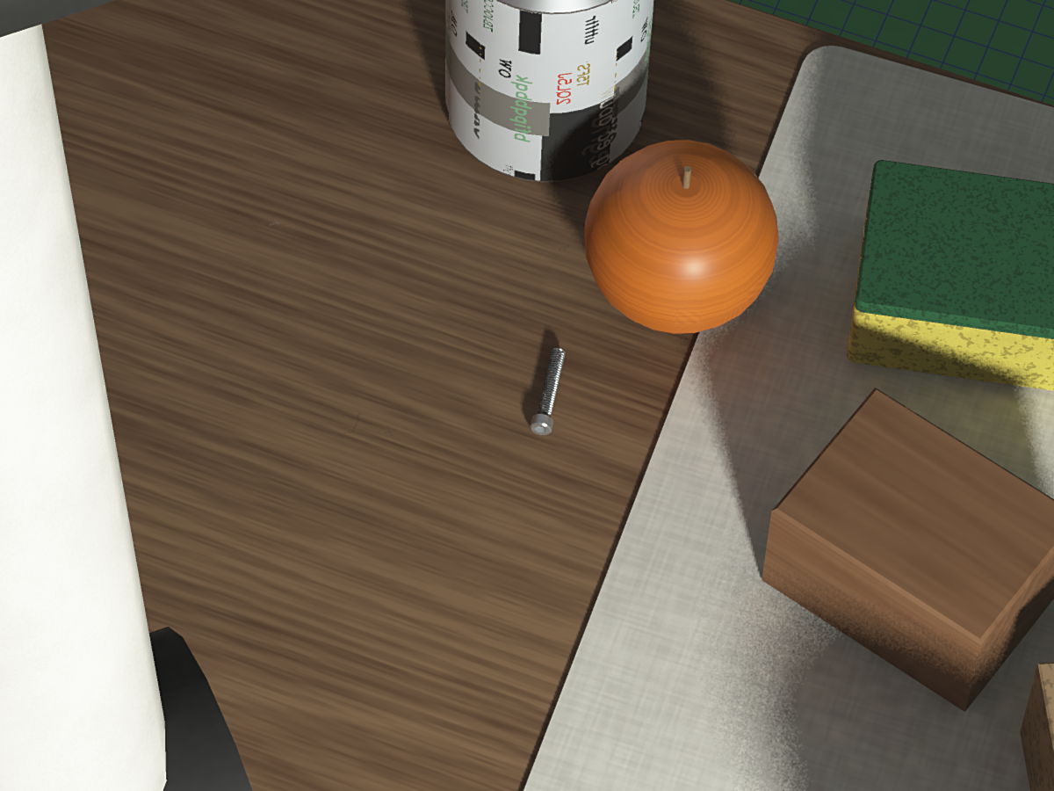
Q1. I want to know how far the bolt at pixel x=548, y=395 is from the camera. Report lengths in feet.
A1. 4.9

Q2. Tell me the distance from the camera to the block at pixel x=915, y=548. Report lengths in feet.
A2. 4.6

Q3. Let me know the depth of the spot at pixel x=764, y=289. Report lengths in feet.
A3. 5.0

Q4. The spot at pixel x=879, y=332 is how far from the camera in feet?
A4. 4.9

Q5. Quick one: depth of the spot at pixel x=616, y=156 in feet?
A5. 5.1

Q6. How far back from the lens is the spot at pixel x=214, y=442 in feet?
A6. 4.9

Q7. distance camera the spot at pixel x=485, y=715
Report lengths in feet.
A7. 4.7

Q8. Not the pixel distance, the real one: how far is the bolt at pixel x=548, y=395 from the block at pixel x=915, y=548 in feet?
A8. 0.5

